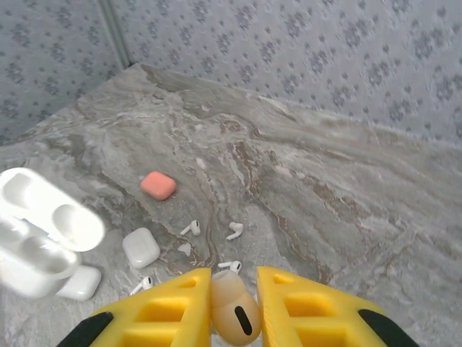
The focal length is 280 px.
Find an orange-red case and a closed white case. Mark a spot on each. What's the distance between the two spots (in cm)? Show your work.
Orange-red case: at (157, 185), depth ≈ 48.5 cm
Closed white case: at (141, 248), depth ≈ 40.4 cm
Gap in the image plane ≈ 8.7 cm
Depth gap = 48.5 - 40.4 = 8.1 cm
Straight-line distance = sqrt(gap in the image plane^2 + depth gap^2) = sqrt(8.7^2 + 8.1^2) = 11.9 cm
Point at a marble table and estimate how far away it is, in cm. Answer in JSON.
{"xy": [325, 181], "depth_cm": 48.8}
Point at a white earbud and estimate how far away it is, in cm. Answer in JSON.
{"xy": [232, 313], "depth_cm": 8.4}
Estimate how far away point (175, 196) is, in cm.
49.1
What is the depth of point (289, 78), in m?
0.636
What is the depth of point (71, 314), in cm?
36.8
